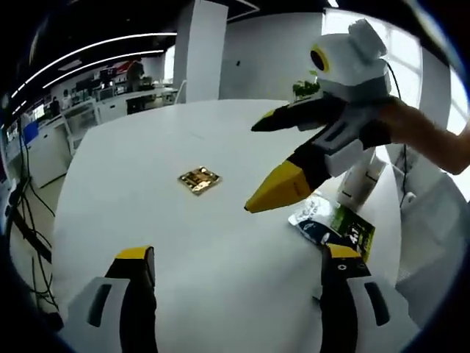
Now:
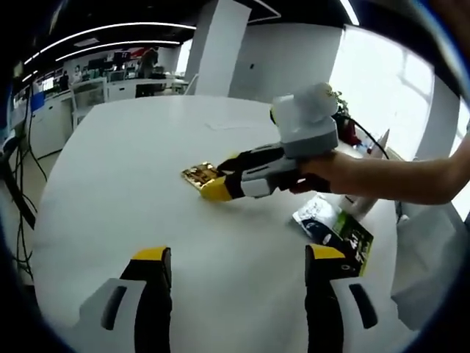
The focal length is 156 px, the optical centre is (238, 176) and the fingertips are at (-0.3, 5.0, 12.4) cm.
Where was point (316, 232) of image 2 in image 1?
[313, 233]
